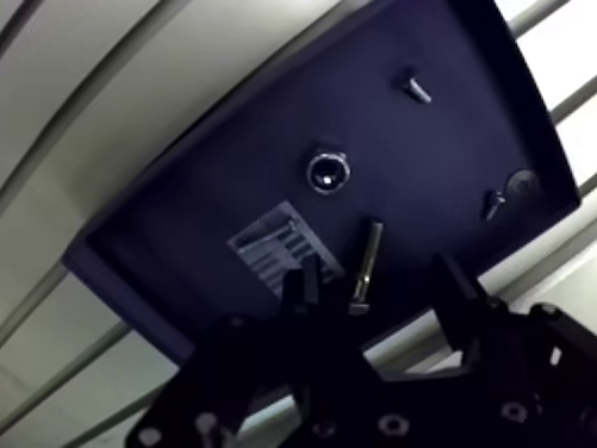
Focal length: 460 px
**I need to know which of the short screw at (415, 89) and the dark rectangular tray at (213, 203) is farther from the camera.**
the dark rectangular tray

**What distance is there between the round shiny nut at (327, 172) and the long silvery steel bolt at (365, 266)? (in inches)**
2.0 inches

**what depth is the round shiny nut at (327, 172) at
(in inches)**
7.6 inches

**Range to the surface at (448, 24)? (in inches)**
6.7 inches

